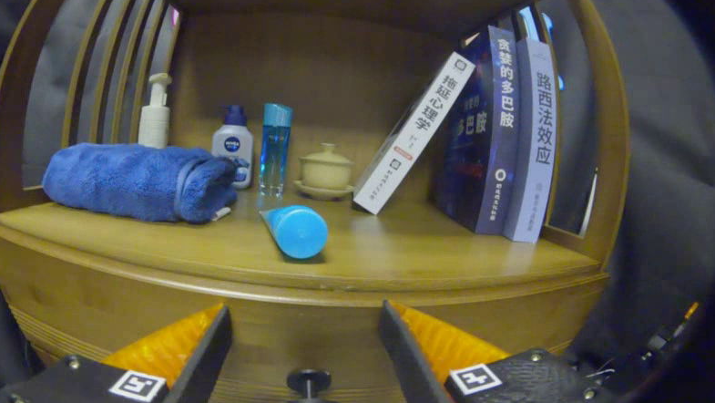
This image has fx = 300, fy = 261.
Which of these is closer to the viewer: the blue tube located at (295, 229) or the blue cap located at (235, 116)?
The blue tube is closest.
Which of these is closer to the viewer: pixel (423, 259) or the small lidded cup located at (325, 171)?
Pixel (423, 259) is closest.
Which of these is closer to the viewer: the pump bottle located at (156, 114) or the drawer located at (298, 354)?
The drawer is closest.
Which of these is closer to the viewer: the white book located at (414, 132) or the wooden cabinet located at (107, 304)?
The wooden cabinet is closest.
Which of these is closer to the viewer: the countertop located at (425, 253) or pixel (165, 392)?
Pixel (165, 392) is closest.
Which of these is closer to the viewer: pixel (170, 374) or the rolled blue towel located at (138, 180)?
Pixel (170, 374) is closest.
